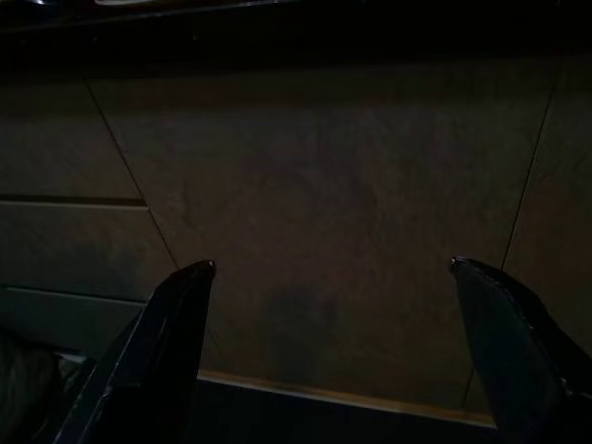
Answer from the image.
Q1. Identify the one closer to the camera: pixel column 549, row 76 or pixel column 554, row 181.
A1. pixel column 549, row 76

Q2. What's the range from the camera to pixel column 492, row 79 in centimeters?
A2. ~34.8 cm

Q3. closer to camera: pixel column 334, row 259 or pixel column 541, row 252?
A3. pixel column 541, row 252

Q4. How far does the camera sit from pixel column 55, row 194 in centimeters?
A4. ~61.2 cm

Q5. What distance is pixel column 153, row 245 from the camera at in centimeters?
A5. ~63.5 cm

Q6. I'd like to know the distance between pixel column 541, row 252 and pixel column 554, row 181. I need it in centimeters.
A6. ~10.0 cm

